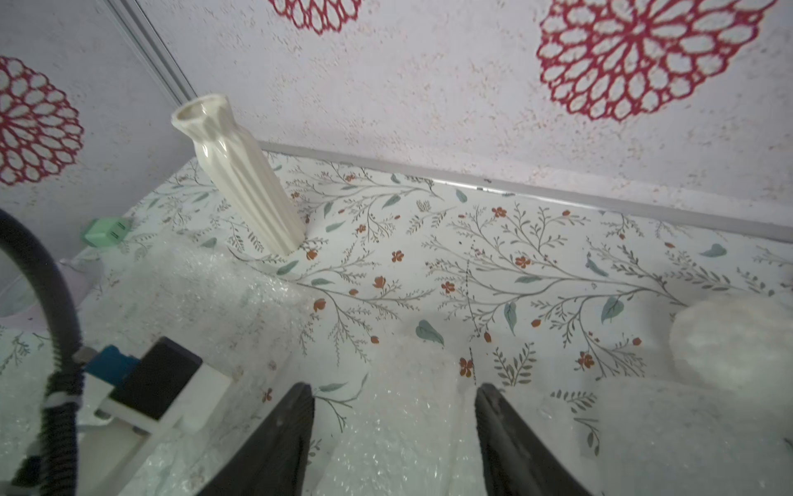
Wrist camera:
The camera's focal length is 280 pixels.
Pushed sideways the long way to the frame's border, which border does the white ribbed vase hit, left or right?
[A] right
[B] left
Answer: A
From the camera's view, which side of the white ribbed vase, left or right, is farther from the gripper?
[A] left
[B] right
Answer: A
